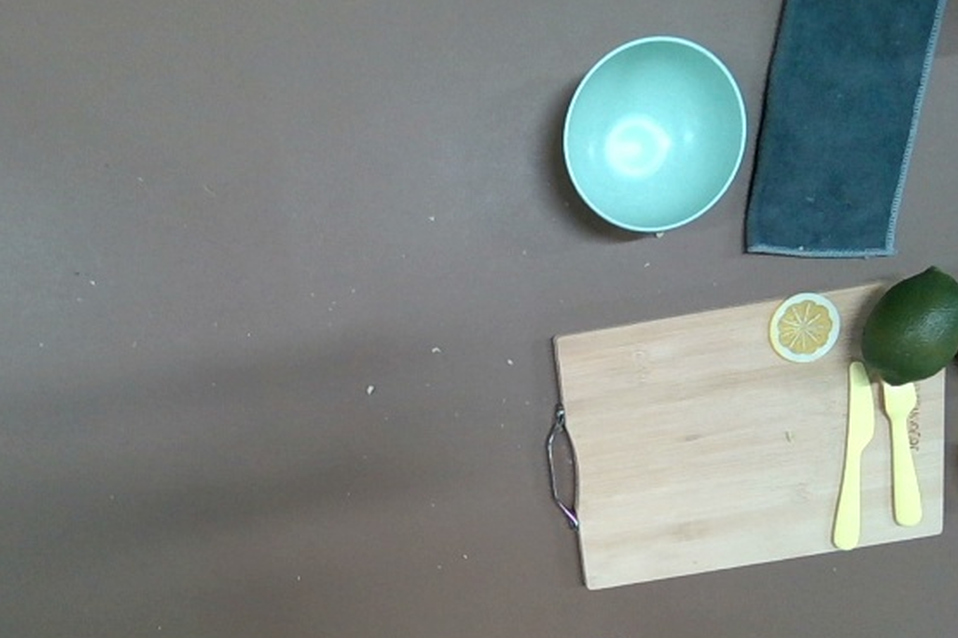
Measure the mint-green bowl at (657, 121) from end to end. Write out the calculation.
True span ≈ 13.4 cm
Endpoints: (591, 70), (719, 198)
Span in pixels = sqrt((719 - 591)^2 + (198 - 70)^2) = 181 px
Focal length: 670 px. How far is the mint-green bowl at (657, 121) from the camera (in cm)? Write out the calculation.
Distance from the camera = focal length * true span / span in pixels = 670 * 13.4 / 181 = 49.6 cm
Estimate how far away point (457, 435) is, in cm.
59.0
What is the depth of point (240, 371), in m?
0.575
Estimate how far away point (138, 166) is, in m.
0.535
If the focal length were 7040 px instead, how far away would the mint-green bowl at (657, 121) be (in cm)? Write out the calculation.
Distance from the camera = focal length * true span / span in pixels = 7040 * 13.4 / 181 = 521.2 cm
